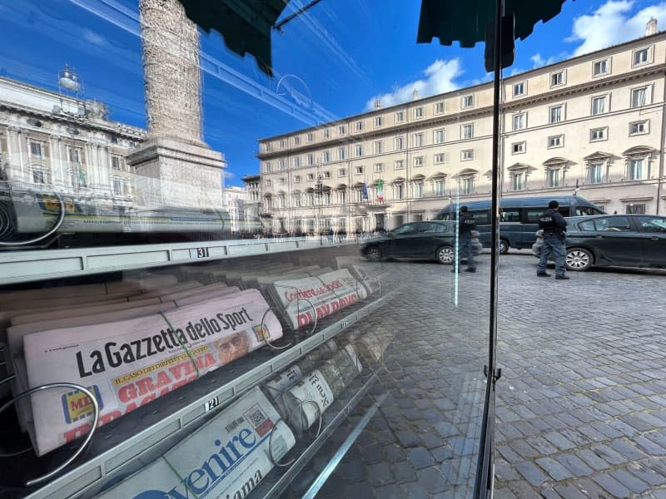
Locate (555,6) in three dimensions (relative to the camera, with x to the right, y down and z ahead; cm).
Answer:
(165, -180, 202)

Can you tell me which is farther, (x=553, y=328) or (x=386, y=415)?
(x=553, y=328)

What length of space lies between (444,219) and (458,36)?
109cm

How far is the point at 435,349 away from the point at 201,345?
2240mm

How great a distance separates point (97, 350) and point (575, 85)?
128 inches

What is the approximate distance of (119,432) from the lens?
0.68m

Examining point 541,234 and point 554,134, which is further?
point 541,234

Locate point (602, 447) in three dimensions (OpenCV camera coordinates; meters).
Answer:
(1.42, 1.05, 1.44)

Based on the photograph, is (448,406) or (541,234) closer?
(448,406)

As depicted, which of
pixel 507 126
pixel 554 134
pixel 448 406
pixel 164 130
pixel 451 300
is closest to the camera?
pixel 164 130

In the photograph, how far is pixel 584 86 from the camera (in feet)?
7.31

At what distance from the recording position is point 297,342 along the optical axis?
1243 millimetres

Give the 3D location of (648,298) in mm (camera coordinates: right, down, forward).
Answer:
(4616, 726, 3992)

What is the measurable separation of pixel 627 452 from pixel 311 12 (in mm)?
2616

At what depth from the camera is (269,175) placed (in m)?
1.30

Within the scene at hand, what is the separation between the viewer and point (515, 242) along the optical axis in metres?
7.40

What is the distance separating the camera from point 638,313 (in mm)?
3424

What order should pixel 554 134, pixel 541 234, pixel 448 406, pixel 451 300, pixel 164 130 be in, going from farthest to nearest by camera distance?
pixel 541 234 → pixel 451 300 → pixel 554 134 → pixel 448 406 → pixel 164 130

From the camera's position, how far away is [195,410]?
754 mm

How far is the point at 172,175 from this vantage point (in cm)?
107

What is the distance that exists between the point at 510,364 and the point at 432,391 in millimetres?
894

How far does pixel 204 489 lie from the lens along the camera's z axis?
829 millimetres

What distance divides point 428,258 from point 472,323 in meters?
0.68
